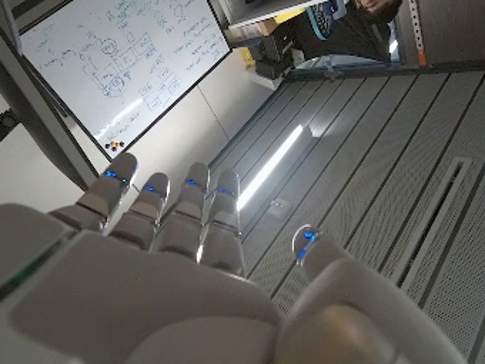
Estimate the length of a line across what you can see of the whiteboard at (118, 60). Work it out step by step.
Physical size ≈ 106.5 cm
Edges: (62, 99), (205, 1)
Size in pixels = sqrt((205 - 62)^2 + (99 - 1)^2) = 173 px
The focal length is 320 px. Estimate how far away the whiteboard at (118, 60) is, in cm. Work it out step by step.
Depth = focal length * physical size / size in pixels = 320 * 106.5 / 173 = 197.0 cm
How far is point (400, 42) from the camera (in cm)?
206.4
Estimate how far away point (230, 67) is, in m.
2.536
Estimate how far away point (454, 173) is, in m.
1.516
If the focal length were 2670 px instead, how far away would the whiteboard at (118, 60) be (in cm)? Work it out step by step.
Depth = focal length * physical size / size in pixels = 2670 * 106.5 / 173 = 1643.7 cm
